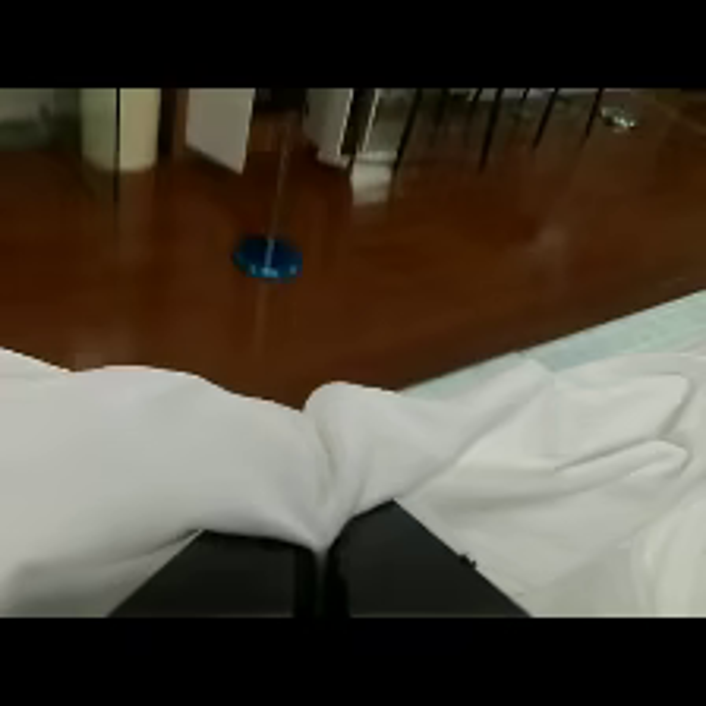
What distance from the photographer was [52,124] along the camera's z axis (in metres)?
1.978
